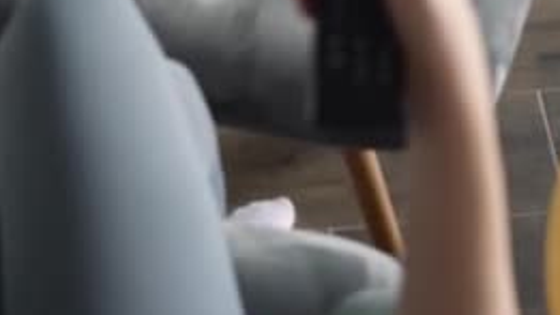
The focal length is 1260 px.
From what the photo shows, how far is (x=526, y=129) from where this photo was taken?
1481 mm

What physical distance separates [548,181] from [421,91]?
89cm

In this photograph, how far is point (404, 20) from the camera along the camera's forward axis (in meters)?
0.56

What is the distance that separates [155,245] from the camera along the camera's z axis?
73 centimetres

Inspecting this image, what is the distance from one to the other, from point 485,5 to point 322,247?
0.27 metres

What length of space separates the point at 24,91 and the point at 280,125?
11.1 inches

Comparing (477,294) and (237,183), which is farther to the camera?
(237,183)

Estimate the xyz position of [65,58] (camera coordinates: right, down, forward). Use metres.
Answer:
(-0.14, -0.06, 0.81)

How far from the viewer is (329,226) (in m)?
1.42

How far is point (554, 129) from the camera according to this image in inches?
58.3

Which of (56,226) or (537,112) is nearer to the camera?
(56,226)

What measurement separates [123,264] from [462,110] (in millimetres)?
245

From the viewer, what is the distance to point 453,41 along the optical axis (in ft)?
1.84

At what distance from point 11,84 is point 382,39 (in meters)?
0.33

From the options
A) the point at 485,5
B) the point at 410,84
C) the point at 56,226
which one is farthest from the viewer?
the point at 485,5

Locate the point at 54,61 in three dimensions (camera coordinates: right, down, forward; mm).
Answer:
(-144, -62, 810)

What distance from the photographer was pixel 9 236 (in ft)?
2.48

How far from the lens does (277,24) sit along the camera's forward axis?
3.41 ft

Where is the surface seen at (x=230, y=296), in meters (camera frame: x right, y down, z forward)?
(-0.03, 0.08, 0.76)

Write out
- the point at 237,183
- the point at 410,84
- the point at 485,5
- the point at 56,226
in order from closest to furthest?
the point at 410,84 < the point at 56,226 < the point at 485,5 < the point at 237,183

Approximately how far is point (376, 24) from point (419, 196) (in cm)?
9

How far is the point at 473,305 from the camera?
60 cm

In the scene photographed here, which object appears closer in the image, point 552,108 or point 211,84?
point 211,84
